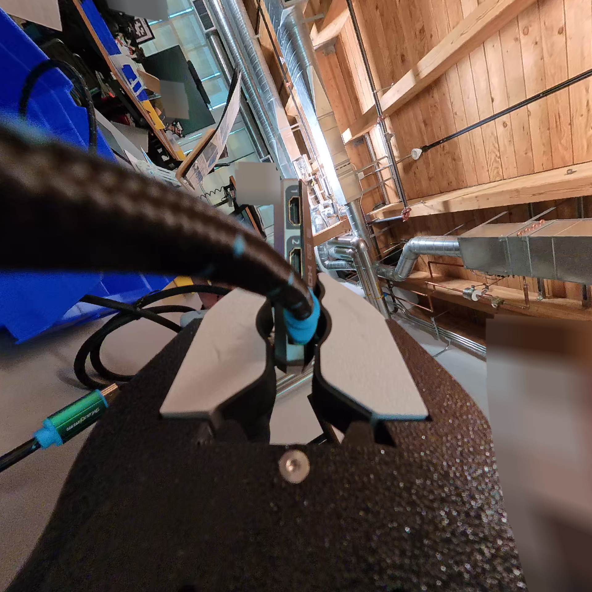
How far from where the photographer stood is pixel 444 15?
7.153 ft

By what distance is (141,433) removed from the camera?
0.191ft

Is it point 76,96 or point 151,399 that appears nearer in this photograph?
point 151,399

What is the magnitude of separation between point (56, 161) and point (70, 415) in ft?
0.471

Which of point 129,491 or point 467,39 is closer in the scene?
point 129,491

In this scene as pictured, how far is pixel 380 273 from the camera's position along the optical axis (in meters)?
3.946

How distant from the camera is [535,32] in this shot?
5.700 feet

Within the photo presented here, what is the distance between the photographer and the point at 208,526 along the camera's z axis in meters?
0.042

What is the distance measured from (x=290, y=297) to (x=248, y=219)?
9.363ft

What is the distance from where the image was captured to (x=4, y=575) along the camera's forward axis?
135 mm

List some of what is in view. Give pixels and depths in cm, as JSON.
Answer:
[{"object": "switch", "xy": [293, 243], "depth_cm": 11.3}, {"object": "grey table", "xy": [38, 378], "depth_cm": 20.5}, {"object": "blue bin", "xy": [48, 288], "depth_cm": 17.0}]

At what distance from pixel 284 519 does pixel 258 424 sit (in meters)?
0.226

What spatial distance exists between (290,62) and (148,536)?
4265 millimetres

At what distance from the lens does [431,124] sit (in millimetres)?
2781

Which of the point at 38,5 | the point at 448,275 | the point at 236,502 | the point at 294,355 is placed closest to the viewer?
the point at 236,502

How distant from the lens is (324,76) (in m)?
3.663

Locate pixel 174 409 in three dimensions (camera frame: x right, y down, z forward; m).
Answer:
(-0.031, 0.029, 0.063)

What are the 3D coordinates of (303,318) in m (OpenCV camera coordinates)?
(0.003, 0.008, 0.085)
